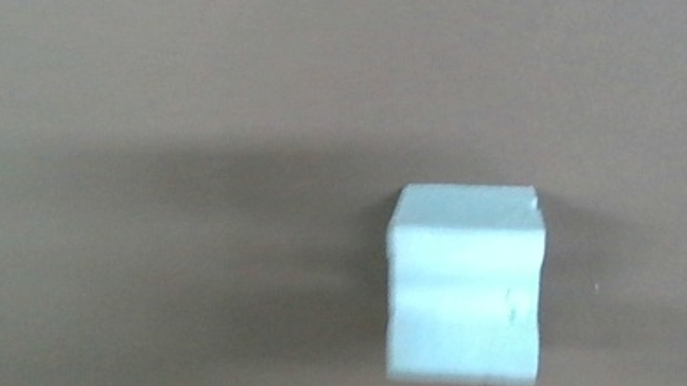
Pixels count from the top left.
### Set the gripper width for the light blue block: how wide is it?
2in

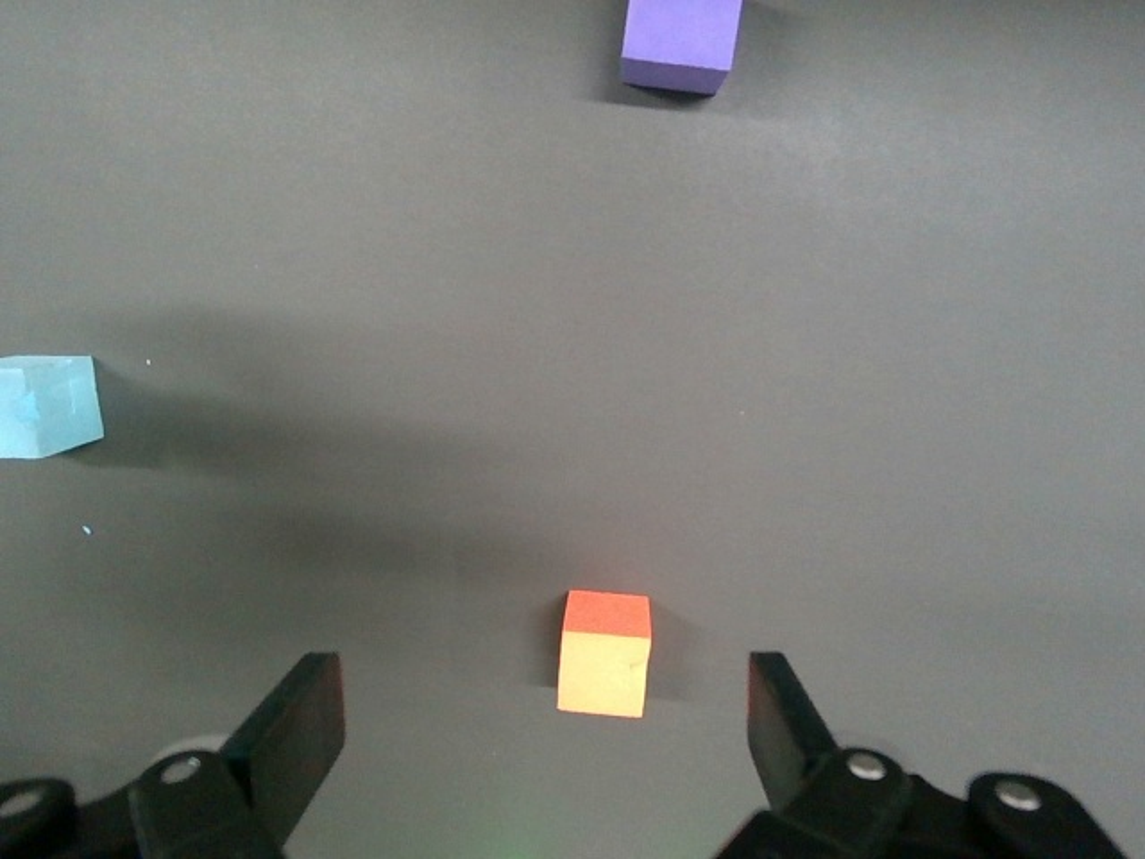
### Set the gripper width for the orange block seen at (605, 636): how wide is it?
2in

